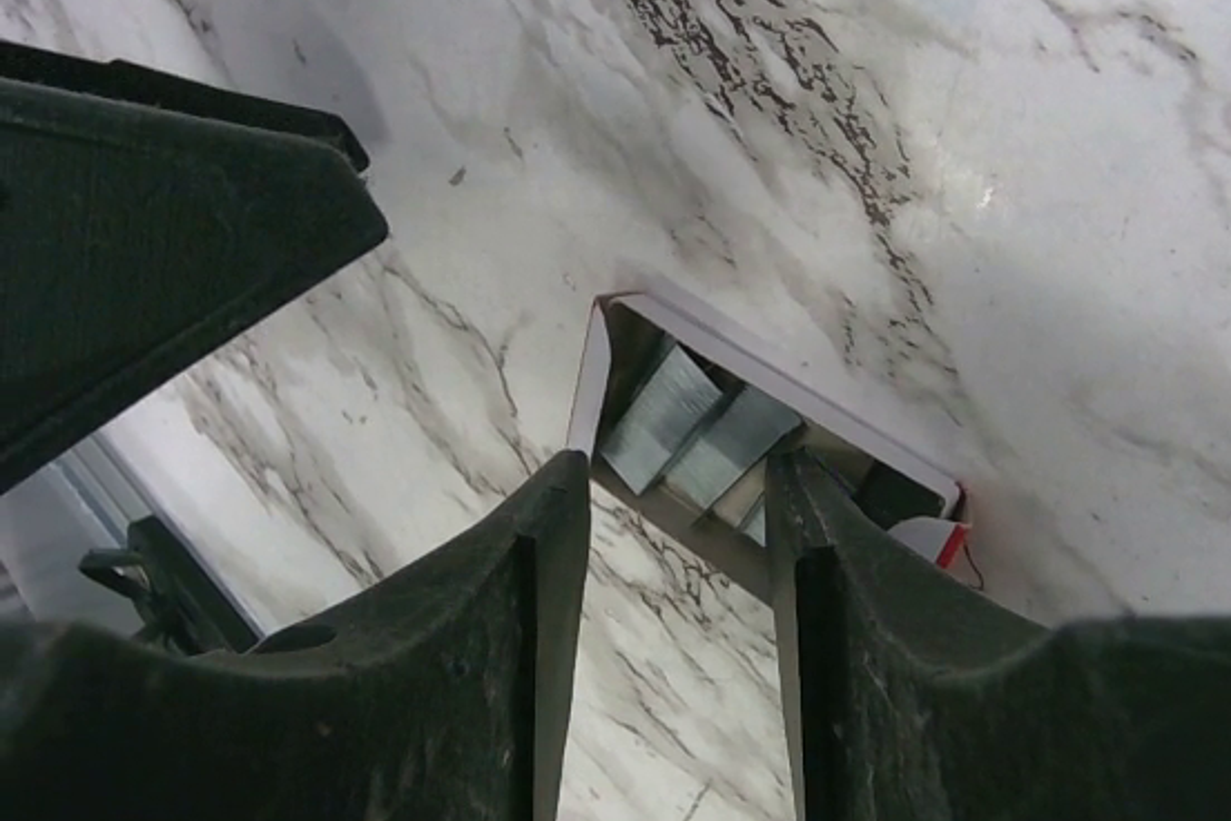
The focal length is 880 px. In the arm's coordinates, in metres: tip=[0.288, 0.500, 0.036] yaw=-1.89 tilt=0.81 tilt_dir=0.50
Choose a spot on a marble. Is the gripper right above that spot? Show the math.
Marble: at (1029, 119)
Where the gripper would land: (723, 438)
Offset right in the picture ~ 0.048 m
Offset up in the picture ~ 0.059 m
Picture right, in the arm's axes = (cos(yaw), sin(yaw)) = (cos(-1.89), sin(-1.89)) = (-0.314, -0.949)
Picture up, in the arm's axes = (-sin(yaw), cos(yaw)) = (0.949, -0.314)
Move = offset right * picture right + offset up * picture up = 0.048 * (-0.314, -0.949) + 0.059 * (0.949, -0.314) = (0.041, -0.064) m
Target = tip + move = (0.288, 0.500) + (0.041, -0.064) = (0.329, 0.436) m
Distance to move = sqrt(0.041**2 + (-0.064)**2) = 0.076 m
Lined up (within 0.02 m)? 0.076 >= 0.02, so no
